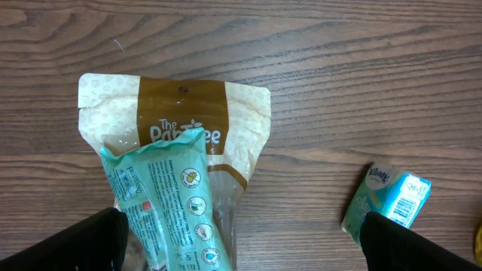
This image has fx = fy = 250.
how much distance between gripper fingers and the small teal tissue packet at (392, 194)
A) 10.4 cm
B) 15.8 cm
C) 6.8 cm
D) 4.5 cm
B)
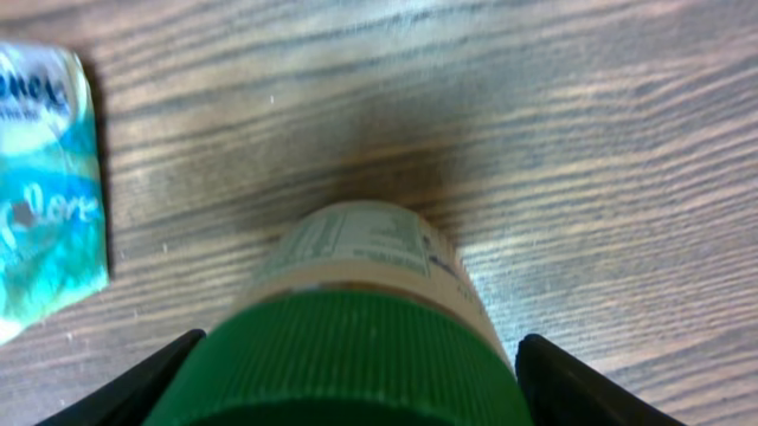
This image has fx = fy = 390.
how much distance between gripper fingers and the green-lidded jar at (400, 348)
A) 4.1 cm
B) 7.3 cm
A)
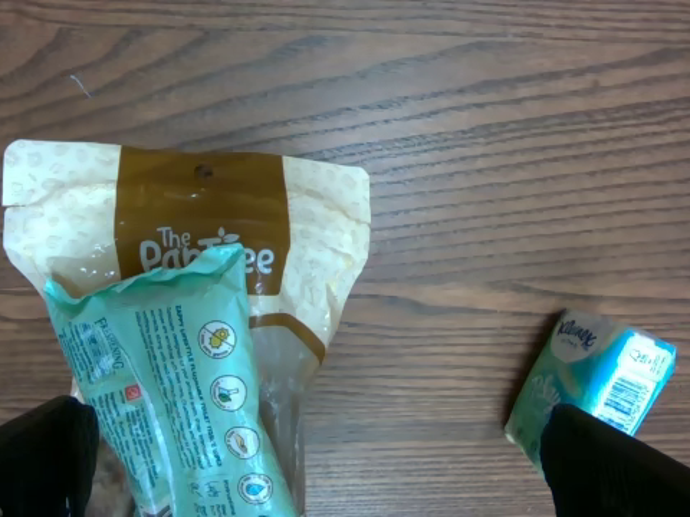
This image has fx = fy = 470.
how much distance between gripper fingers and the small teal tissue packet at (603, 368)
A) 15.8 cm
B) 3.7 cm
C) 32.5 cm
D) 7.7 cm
A)
